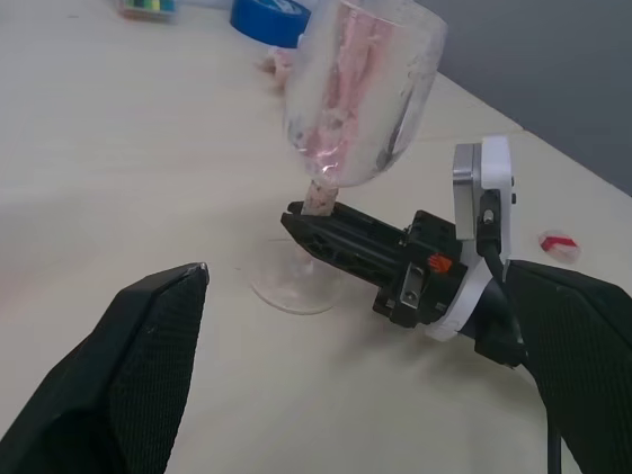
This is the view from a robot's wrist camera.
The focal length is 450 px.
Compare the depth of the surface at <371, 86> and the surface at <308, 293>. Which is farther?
The farther one is the surface at <308, 293>.
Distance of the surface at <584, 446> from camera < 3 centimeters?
no
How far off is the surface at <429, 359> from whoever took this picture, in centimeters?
28.5 centimeters, roughly.
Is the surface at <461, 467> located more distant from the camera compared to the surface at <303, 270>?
no
